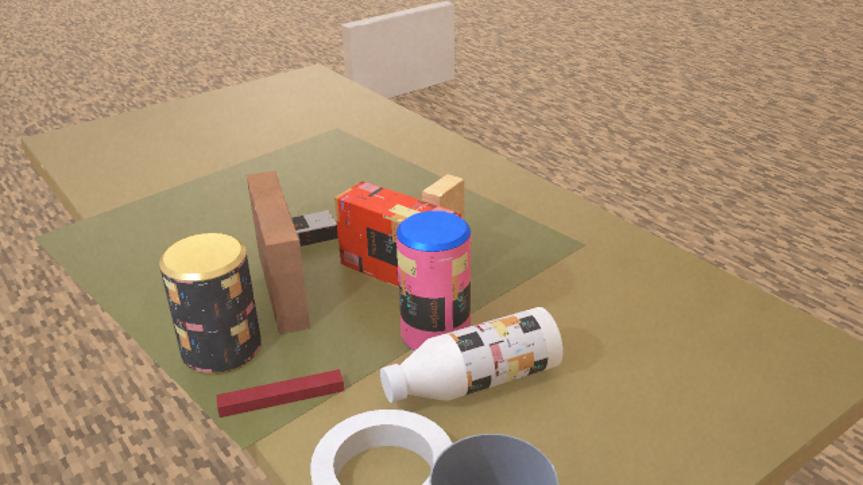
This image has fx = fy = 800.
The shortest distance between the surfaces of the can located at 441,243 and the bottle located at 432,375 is 0.5 inches.
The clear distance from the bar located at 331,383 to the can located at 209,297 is 1.5 inches.
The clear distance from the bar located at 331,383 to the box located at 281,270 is 3.2 inches.
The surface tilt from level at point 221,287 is 90 deg.
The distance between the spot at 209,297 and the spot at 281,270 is 3.1 inches.
